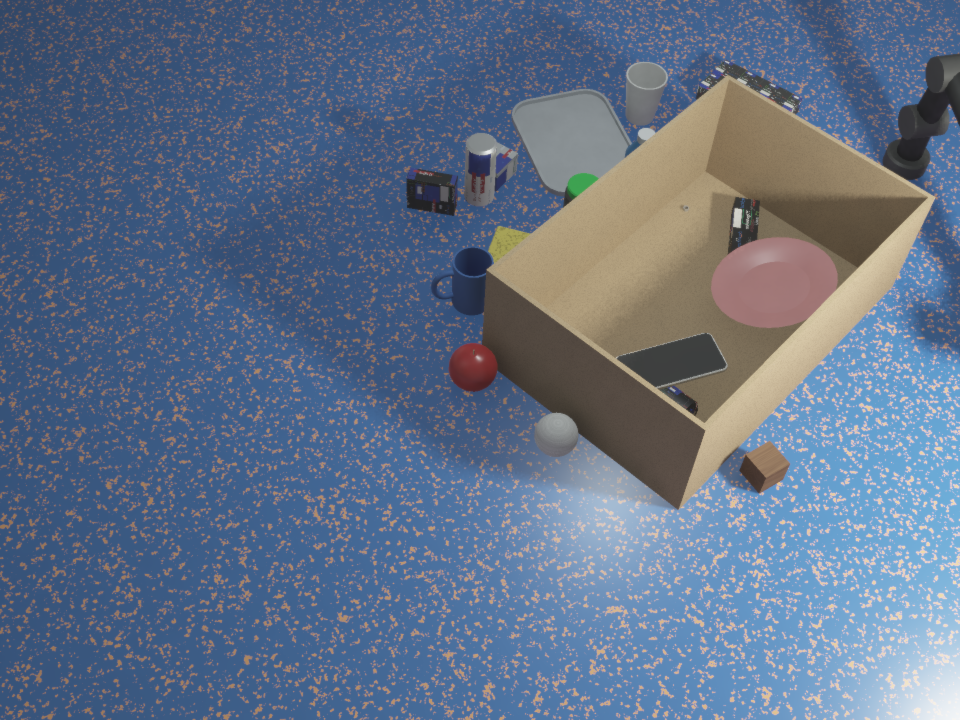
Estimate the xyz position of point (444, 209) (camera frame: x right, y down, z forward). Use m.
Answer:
(-0.062, -0.263, 2.136)

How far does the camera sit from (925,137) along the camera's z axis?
216.7 centimetres

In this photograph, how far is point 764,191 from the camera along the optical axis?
2.15 metres

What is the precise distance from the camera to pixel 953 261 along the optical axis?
2123mm

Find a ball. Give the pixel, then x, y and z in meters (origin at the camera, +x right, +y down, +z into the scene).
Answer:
[556,434], at (0.113, 0.111, 1.814)

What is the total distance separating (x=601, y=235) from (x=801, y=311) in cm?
34.6

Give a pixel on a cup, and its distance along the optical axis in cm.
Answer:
[644, 91], 221.5 cm

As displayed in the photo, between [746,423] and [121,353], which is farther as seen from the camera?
[121,353]

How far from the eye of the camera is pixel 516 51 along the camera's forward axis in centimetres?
240.8

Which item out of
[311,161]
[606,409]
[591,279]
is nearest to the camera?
[606,409]

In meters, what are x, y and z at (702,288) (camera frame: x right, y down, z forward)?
(0.376, -0.121, 2.064)

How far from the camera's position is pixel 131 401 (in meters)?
1.90

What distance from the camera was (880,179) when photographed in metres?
1.95

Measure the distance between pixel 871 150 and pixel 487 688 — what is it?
126.9cm

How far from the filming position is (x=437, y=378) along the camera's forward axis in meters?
1.94

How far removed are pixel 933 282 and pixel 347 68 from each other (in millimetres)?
1150

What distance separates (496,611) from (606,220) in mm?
677

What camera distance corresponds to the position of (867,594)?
1.75m

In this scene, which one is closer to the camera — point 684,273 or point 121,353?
point 121,353
